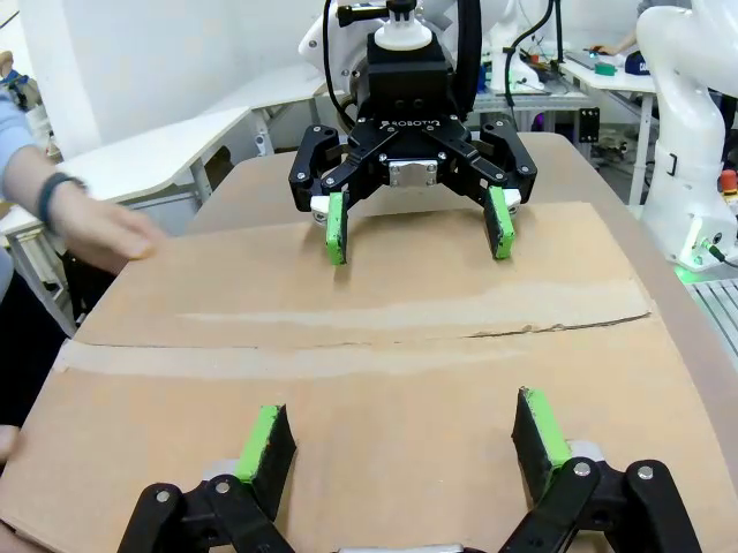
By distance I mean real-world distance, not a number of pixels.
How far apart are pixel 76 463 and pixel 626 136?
12.014 feet

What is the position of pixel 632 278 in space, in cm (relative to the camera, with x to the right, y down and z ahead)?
(13.6, -0.2, 18.7)

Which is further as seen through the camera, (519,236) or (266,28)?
(266,28)

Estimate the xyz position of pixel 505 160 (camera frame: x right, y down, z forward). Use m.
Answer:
(0.089, -0.080, 0.256)

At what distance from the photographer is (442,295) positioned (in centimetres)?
20.0

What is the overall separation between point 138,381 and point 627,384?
0.218 meters

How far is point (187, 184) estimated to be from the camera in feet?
3.389

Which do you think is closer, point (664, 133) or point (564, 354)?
point (564, 354)

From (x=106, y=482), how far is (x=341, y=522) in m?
0.100

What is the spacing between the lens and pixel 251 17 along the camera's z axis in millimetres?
2552

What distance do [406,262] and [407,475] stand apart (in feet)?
0.416

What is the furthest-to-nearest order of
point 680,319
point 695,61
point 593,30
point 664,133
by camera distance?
1. point 593,30
2. point 664,133
3. point 695,61
4. point 680,319

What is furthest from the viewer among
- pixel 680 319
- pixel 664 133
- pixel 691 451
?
pixel 664 133

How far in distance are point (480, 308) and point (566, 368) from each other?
1.99 inches

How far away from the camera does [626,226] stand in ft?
1.367

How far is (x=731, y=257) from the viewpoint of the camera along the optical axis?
1.646 ft

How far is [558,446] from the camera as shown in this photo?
0.332 ft

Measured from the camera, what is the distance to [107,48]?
1.356 m

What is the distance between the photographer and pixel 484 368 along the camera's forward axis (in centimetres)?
16.2

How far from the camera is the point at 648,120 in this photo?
1.349 metres

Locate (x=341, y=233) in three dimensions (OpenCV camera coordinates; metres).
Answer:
(-0.015, -0.027, 0.223)

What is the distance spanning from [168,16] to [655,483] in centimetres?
253.5
